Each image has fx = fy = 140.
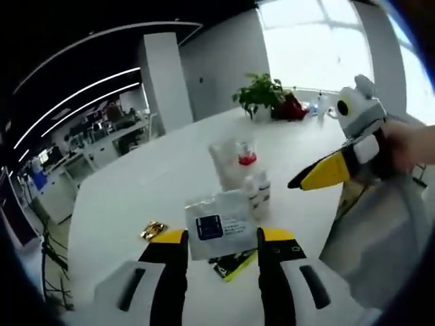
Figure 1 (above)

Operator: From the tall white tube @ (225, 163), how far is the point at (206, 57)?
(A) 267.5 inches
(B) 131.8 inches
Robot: (B) 131.8 inches
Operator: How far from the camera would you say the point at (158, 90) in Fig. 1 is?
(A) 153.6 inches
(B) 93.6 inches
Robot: (B) 93.6 inches
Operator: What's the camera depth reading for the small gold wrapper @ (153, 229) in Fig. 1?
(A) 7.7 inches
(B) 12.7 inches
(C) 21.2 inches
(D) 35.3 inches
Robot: (B) 12.7 inches
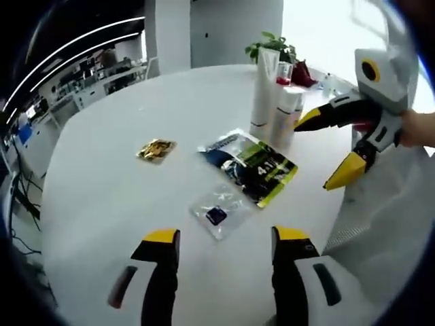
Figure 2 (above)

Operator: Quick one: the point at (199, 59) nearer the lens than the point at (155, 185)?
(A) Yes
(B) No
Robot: (B) No
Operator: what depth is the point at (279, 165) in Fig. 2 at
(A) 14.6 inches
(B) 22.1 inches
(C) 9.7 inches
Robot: (C) 9.7 inches
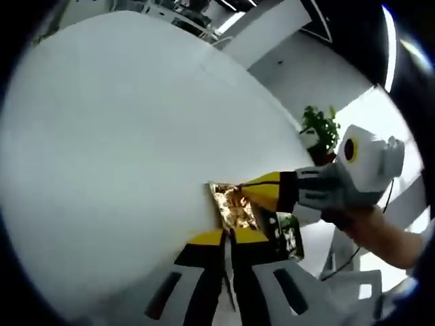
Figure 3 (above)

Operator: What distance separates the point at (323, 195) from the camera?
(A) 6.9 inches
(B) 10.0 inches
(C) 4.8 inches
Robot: (C) 4.8 inches
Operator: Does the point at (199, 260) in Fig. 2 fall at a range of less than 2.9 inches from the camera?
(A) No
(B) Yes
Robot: (A) No
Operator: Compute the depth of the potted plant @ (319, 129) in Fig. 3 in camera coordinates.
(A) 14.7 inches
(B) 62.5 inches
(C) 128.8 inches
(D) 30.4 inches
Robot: (D) 30.4 inches
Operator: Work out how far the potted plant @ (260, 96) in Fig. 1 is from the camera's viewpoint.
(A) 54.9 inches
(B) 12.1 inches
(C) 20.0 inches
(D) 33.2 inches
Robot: (D) 33.2 inches
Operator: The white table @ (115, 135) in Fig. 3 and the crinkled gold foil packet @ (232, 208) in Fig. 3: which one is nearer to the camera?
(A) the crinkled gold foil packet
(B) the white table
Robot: (B) the white table
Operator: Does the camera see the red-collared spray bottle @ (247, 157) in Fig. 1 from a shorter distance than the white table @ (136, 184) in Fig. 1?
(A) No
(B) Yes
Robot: (B) Yes
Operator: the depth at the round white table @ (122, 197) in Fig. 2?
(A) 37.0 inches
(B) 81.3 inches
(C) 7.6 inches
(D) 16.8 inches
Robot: (C) 7.6 inches
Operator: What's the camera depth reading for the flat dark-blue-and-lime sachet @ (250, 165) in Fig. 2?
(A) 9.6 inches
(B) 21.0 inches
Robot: (A) 9.6 inches
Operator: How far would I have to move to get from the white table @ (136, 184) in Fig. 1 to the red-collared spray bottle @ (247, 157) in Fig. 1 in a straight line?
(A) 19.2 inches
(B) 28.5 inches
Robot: (A) 19.2 inches
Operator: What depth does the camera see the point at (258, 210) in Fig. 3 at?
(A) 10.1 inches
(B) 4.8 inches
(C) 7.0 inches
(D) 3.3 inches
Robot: (C) 7.0 inches
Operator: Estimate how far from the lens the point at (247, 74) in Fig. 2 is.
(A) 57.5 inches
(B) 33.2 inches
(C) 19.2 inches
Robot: (B) 33.2 inches
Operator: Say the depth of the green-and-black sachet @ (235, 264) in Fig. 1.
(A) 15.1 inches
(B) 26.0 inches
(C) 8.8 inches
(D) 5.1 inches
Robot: (C) 8.8 inches
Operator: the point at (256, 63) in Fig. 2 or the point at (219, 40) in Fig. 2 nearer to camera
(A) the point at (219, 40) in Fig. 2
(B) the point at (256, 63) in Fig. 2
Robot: (B) the point at (256, 63) in Fig. 2
